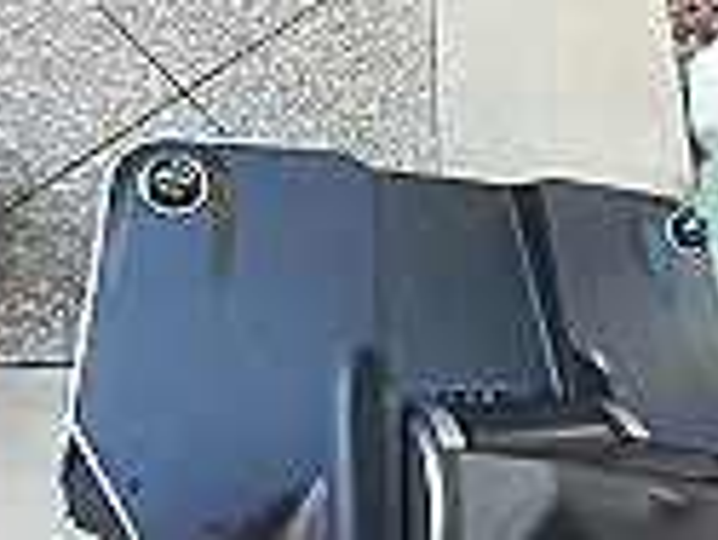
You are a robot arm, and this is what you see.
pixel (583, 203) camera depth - 564 mm
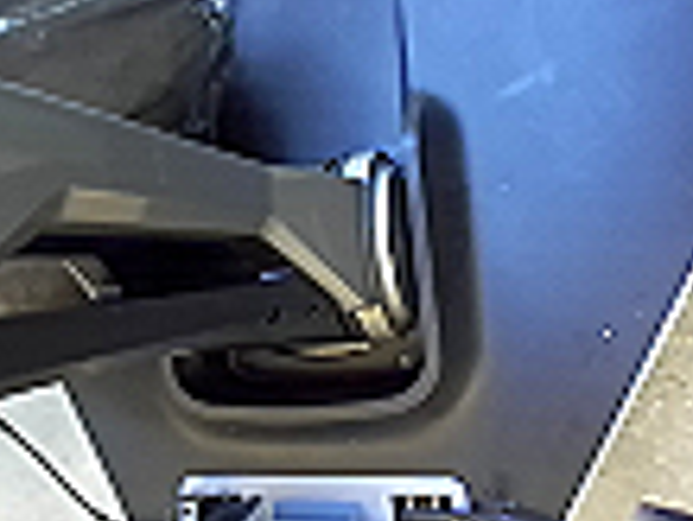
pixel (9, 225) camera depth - 138 mm
